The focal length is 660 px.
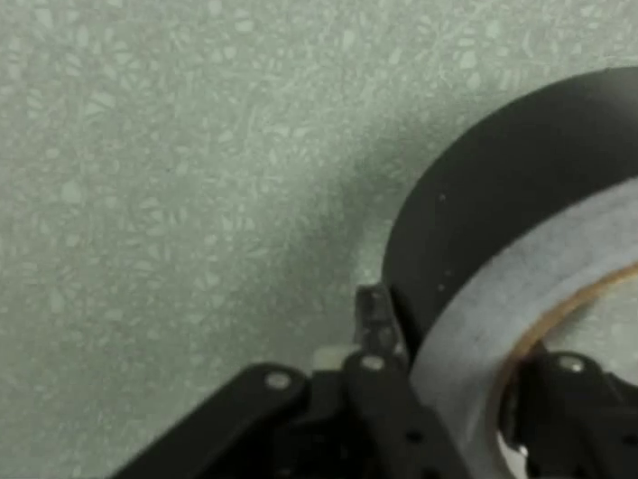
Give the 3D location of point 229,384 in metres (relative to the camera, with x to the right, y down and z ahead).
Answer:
(-0.016, 0.026, 0.119)

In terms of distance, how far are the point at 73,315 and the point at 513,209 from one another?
16.1cm

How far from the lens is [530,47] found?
192mm

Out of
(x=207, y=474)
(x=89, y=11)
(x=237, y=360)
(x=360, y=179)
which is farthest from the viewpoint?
(x=237, y=360)

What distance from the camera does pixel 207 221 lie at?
21.6 cm

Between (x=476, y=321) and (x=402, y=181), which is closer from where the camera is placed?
(x=476, y=321)

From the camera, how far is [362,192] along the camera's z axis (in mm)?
214

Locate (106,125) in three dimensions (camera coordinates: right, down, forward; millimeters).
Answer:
(-63, -33, 194)

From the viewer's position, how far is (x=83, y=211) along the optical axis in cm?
20.9

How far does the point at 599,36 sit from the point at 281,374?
13.9 centimetres

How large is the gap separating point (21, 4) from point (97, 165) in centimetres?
4.9

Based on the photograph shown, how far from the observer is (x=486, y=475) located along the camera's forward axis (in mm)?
160

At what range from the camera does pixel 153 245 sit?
0.718 ft

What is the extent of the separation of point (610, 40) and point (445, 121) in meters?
0.051

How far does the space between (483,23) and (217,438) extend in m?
0.138

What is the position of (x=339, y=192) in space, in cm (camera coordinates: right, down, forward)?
(0.7, -1.5, 21.4)

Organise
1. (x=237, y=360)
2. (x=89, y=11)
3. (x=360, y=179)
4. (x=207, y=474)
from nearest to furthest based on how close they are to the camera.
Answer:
(x=207, y=474) → (x=89, y=11) → (x=360, y=179) → (x=237, y=360)

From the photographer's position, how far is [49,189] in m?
0.204

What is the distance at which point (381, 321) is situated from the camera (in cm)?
14.7

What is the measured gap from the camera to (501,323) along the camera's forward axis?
0.140 metres

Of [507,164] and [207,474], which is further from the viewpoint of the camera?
[507,164]

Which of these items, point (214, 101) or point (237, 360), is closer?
point (214, 101)

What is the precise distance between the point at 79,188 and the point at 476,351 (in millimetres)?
131
